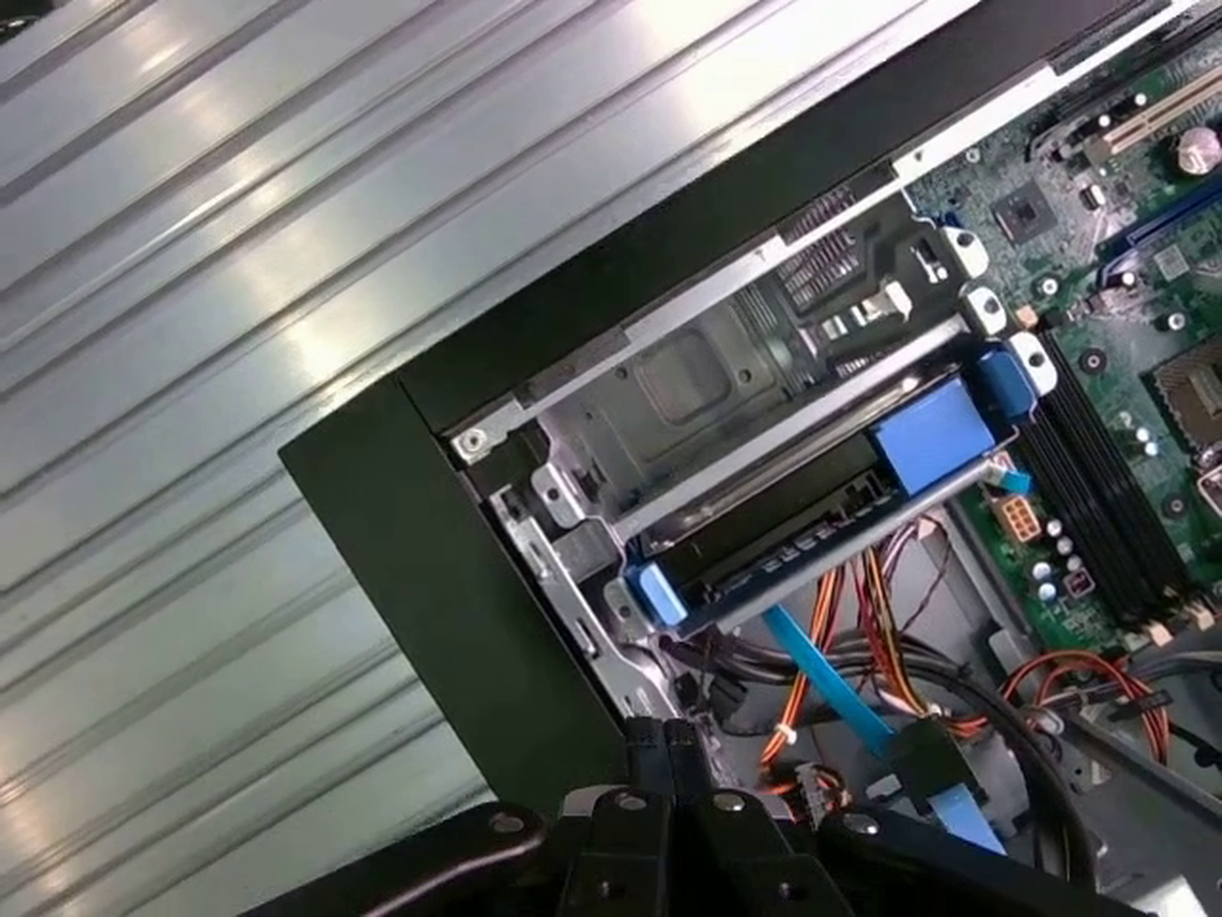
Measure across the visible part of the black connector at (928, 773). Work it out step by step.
Actual size ≈ 1.3 cm
Edge pixels: (904, 787), (961, 755)
Size in the image = √((961 − 904)² + (787 − 755)²) = 65 px
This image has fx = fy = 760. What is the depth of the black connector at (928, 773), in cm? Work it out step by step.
Distance from the camera = focal length × actual size / size in the image = 760 × 1.3 / 65 = 15.2 cm
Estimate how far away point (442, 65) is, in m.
0.35
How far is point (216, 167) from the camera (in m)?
0.35
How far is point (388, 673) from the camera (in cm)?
36.3
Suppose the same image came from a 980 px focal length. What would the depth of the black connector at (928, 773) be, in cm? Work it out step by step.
Distance from the camera = focal length × actual size / size in the image = 980 × 1.3 / 65 = 19.6 cm
